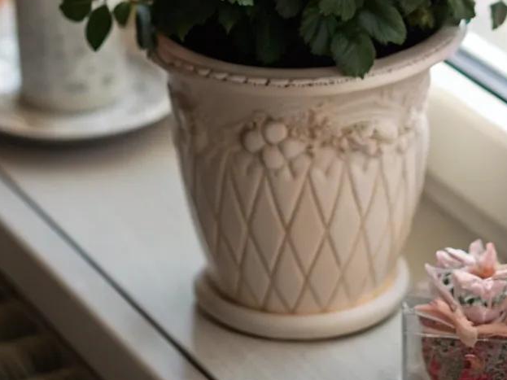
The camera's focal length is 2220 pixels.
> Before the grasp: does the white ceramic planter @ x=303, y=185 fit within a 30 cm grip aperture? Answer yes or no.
yes
